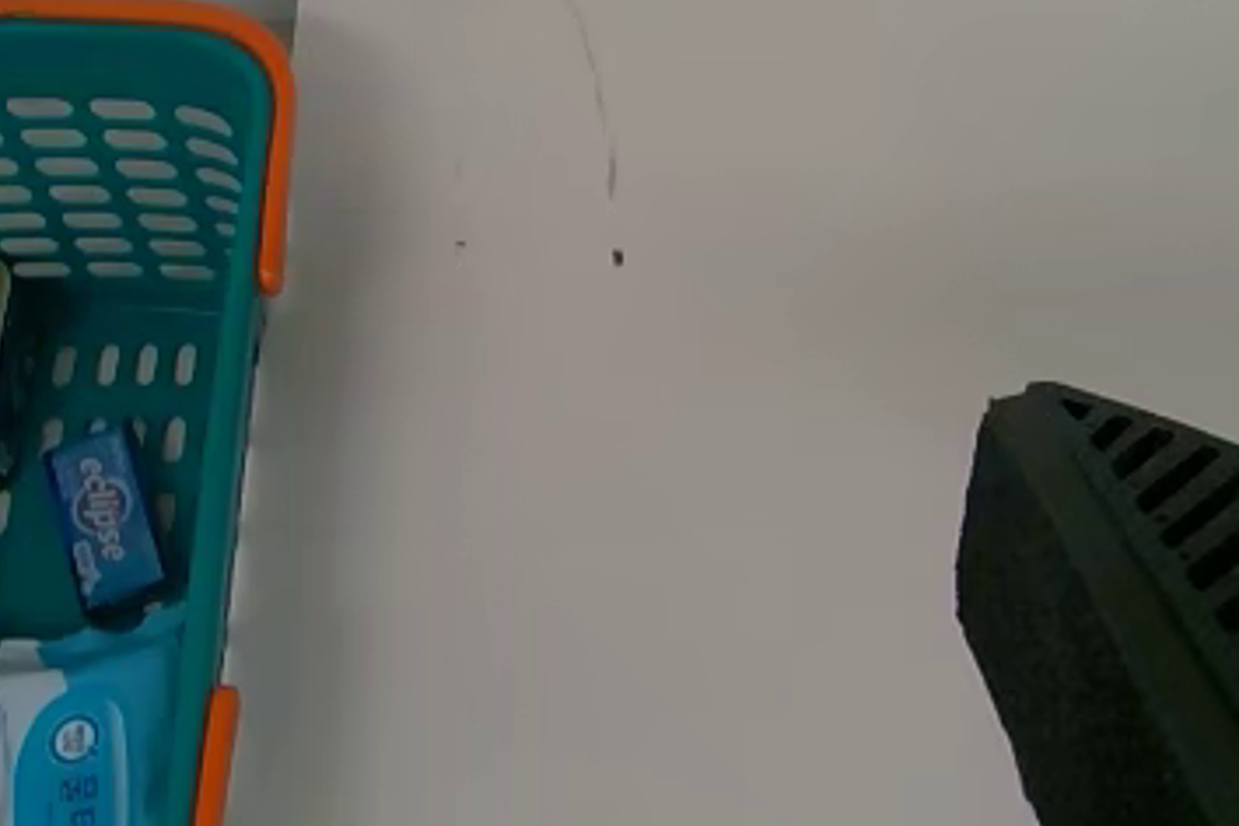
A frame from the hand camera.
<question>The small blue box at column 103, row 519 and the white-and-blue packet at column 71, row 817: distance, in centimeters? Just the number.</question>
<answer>12.6</answer>
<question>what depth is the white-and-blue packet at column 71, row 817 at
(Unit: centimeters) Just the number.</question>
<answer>48.9</answer>
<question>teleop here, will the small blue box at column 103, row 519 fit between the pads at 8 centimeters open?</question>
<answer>Yes.</answer>
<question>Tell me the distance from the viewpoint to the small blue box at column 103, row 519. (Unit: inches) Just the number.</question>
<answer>22.5</answer>
